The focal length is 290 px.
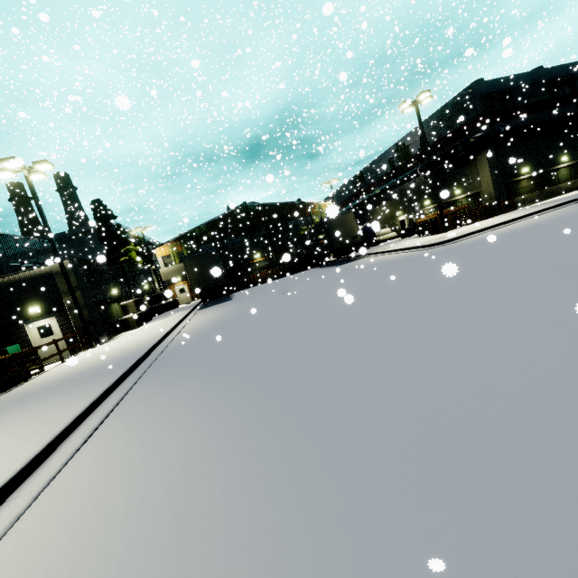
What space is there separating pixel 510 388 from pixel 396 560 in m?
2.14

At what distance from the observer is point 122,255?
112 feet

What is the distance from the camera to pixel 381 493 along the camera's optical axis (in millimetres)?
2248

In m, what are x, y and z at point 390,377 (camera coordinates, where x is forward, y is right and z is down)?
(3.94, 1.39, 1.20)

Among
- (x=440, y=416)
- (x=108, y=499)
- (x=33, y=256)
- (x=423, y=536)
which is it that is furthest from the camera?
(x=33, y=256)

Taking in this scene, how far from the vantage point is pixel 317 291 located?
13875 mm

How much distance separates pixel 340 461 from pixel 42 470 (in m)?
4.30

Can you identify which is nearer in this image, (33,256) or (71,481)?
(71,481)

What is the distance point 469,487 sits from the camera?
210 cm

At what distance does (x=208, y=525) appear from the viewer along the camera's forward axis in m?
2.43

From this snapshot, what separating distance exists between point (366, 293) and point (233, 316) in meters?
6.66

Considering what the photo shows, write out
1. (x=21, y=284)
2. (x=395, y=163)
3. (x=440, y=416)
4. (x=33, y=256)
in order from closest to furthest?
(x=440, y=416) → (x=21, y=284) → (x=33, y=256) → (x=395, y=163)

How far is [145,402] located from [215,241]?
33.0 meters

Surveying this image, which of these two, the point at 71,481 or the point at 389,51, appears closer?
the point at 71,481

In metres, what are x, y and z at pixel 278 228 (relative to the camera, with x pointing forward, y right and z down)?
(38.66, -1.39, -8.03)

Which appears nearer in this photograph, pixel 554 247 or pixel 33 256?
pixel 554 247

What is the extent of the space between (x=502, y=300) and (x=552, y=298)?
2.40 ft

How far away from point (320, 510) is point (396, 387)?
1836mm

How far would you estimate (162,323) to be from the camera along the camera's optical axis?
17.8 metres

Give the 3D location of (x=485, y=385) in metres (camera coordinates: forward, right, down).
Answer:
(3.18, 2.16, 1.06)

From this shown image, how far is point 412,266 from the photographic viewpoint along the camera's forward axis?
12.7m

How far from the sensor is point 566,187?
26438 mm

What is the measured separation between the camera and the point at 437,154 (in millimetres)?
29281
